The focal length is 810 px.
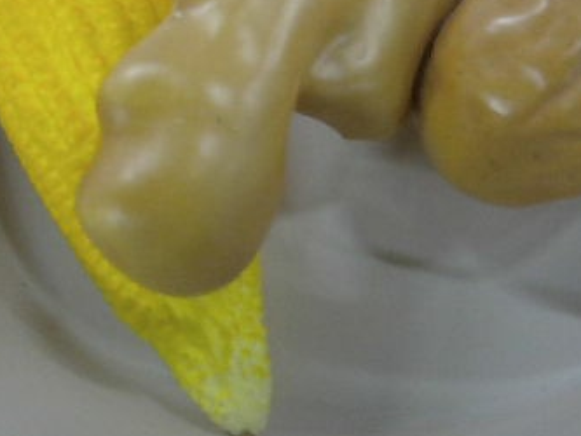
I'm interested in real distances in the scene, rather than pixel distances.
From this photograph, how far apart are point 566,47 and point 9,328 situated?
144 mm

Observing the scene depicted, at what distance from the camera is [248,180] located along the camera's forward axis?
0.154 metres

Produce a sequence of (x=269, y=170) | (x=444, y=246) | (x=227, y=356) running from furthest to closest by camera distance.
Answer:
(x=444, y=246), (x=227, y=356), (x=269, y=170)

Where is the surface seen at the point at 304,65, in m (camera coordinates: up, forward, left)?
(0.030, 0.160, -0.003)

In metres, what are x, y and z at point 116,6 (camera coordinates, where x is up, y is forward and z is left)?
(0.049, 0.187, 0.040)

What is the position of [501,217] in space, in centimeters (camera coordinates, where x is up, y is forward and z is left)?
(0.0, 20.8, -5.4)

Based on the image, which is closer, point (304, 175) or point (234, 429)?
point (234, 429)

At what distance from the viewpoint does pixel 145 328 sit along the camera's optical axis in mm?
188

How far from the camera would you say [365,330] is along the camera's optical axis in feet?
0.694

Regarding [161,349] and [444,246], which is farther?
[444,246]

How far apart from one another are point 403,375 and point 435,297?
0.071 feet

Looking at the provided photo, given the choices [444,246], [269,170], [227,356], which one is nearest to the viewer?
[269,170]

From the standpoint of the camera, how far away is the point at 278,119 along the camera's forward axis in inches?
6.16

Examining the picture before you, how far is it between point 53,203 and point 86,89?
28 mm

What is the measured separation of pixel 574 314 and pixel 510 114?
71mm

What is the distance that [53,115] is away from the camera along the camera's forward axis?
18.6 cm

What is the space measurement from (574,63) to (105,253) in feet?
0.317

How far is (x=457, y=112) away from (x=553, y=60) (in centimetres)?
2.1

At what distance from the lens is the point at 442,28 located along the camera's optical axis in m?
0.171

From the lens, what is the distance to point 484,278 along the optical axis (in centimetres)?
20.9

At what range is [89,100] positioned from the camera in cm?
18.3

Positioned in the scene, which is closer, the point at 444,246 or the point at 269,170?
the point at 269,170

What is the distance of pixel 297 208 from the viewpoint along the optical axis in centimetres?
21.6
